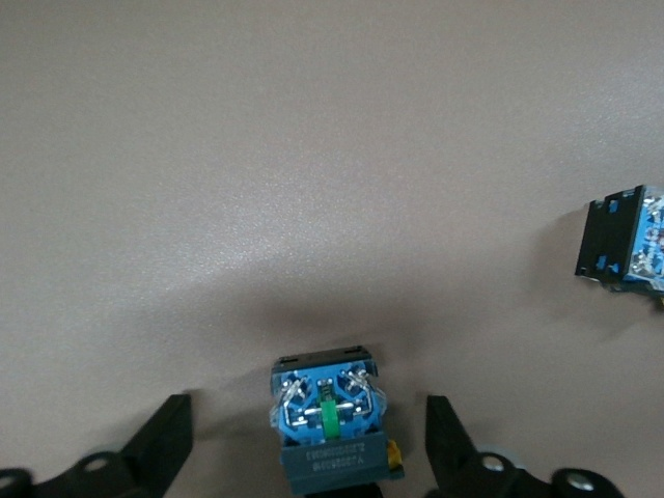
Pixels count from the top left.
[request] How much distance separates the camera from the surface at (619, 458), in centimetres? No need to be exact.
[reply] 16 centimetres.
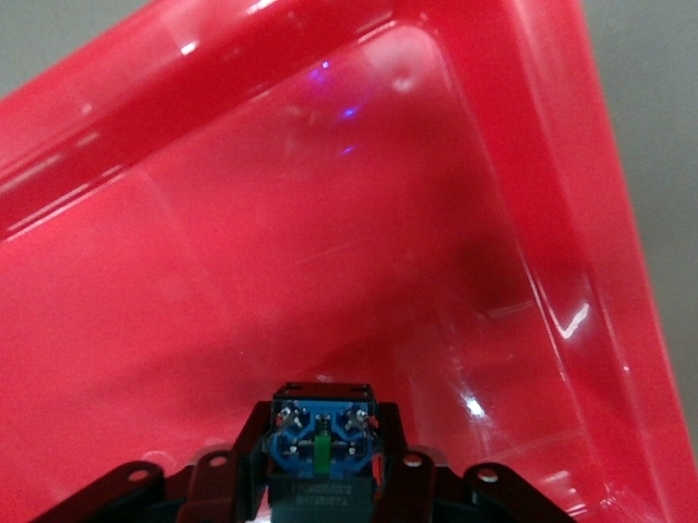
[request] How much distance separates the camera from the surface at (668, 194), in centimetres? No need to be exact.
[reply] 14 centimetres.
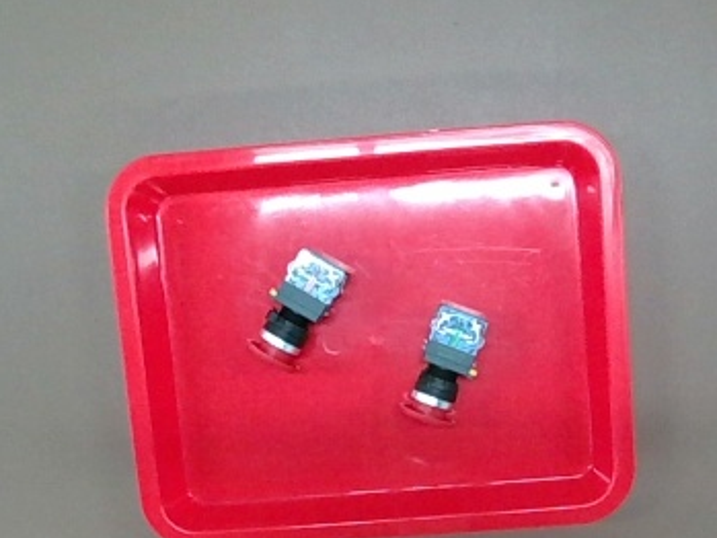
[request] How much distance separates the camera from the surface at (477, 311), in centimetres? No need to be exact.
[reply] 54 centimetres.
